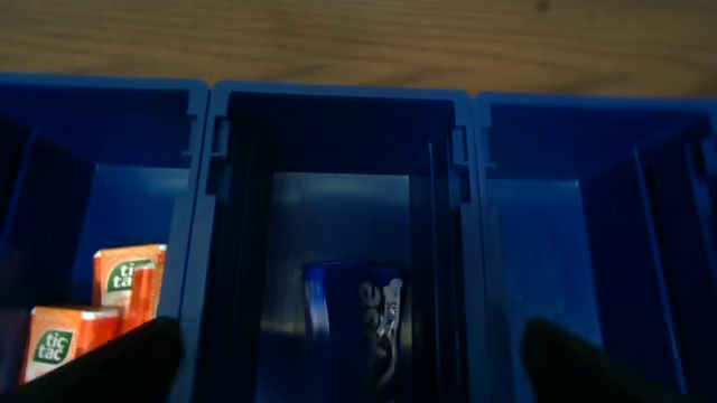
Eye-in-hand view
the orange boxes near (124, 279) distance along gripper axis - 6.3 centimeters.
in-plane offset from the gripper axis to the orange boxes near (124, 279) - Left by 11.3 centimeters, down by 4.1 centimeters.
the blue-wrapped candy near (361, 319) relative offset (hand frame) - Right by 0.1 centimeters, down by 5.3 centimeters, forward by 5.1 centimeters.
